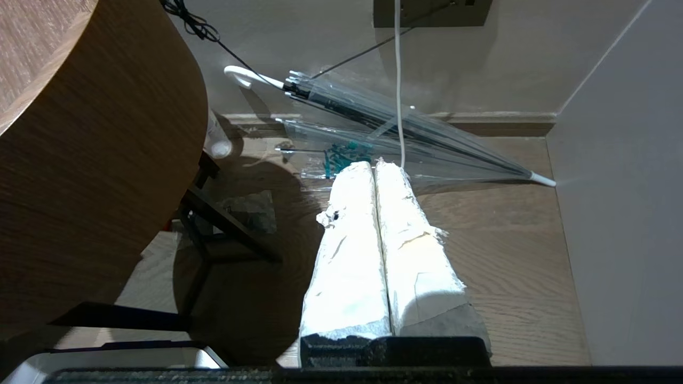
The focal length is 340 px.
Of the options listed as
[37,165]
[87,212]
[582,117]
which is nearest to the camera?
[37,165]

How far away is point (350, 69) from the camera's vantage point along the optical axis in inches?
25.61

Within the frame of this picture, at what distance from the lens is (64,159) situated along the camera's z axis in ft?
0.69

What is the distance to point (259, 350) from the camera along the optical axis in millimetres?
675

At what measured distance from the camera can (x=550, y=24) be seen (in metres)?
0.53

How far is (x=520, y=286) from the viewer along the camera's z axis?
0.68 metres

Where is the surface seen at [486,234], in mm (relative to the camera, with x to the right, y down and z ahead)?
(310, 82, 725)

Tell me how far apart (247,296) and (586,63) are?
0.78 meters

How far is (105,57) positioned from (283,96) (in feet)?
1.66

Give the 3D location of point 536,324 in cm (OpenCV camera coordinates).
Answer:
(37.6, 24.6, 64.9)

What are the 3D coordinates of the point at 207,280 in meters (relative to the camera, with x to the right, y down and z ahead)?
(-0.282, 0.179, 0.727)

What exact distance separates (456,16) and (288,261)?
54.8 cm

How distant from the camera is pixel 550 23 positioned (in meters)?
0.53

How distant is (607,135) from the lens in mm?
568

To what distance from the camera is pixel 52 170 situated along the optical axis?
0.20 m

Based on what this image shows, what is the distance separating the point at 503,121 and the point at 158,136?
0.72 meters

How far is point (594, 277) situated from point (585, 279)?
0.03 m

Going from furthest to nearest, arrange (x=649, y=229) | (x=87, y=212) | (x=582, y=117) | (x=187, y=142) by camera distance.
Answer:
(x=582, y=117) > (x=649, y=229) > (x=187, y=142) > (x=87, y=212)

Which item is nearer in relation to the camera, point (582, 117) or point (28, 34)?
point (28, 34)

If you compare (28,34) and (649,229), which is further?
(649,229)

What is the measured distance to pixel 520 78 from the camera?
647mm

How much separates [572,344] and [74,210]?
0.78 metres

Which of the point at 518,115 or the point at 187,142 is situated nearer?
the point at 187,142
